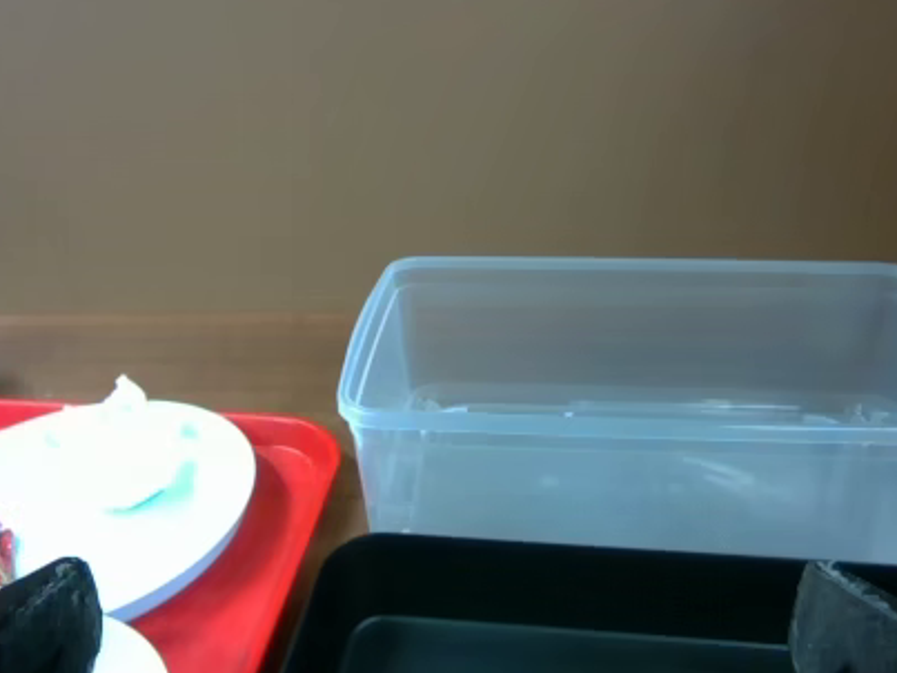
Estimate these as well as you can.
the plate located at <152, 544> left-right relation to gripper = left
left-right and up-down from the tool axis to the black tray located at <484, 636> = right: 1.6 cm; down: 18.0 cm
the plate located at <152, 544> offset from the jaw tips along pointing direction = 21.0 cm
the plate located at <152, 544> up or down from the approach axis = down
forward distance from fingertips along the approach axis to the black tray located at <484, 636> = 15.9 cm
